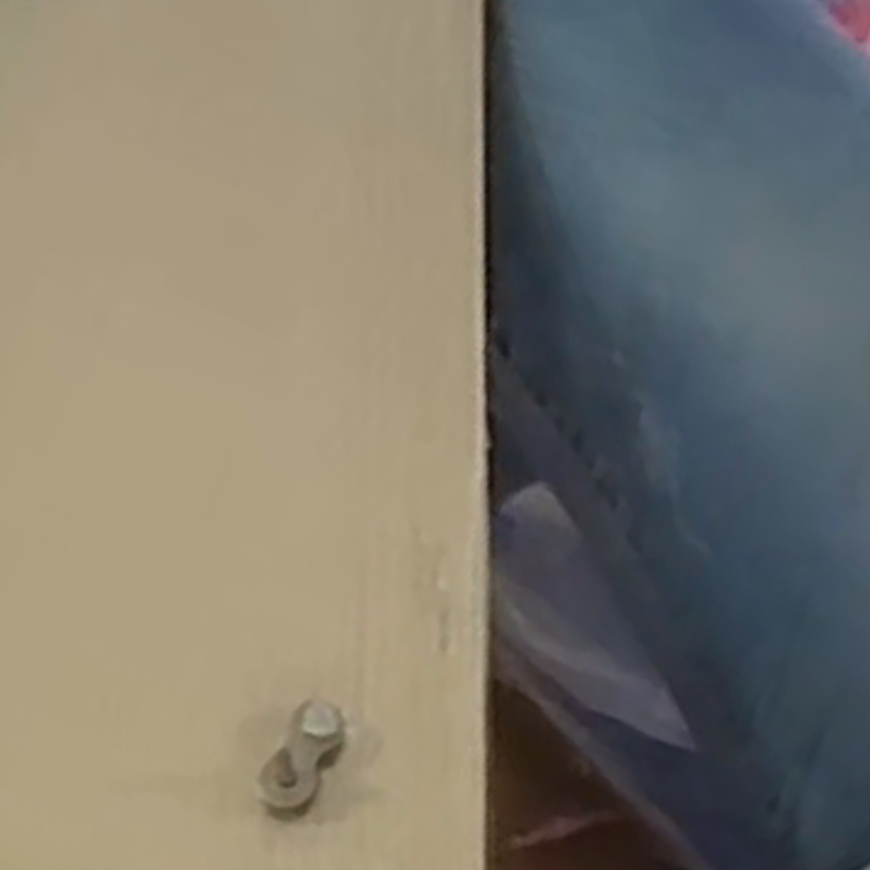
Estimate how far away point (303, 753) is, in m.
0.310
